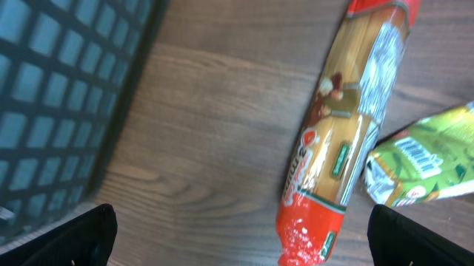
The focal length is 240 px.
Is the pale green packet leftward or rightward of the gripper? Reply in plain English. Confirmed: right.
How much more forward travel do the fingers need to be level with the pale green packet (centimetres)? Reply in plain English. I'd say 9 centimeters.
